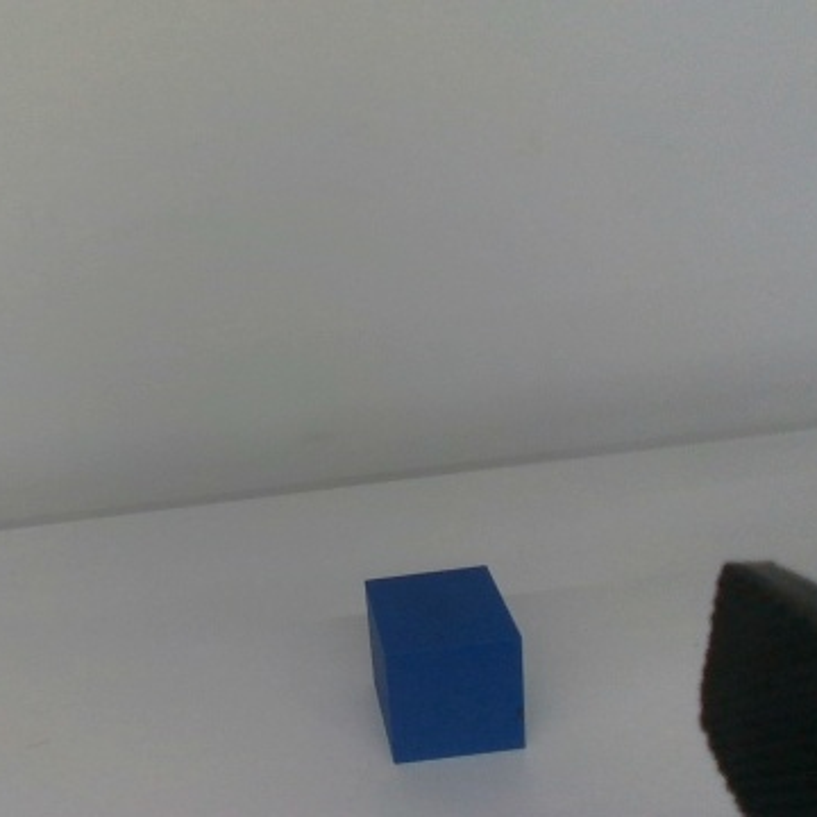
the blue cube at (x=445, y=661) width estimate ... 2.1 inches
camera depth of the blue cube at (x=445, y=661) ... 14.6 inches
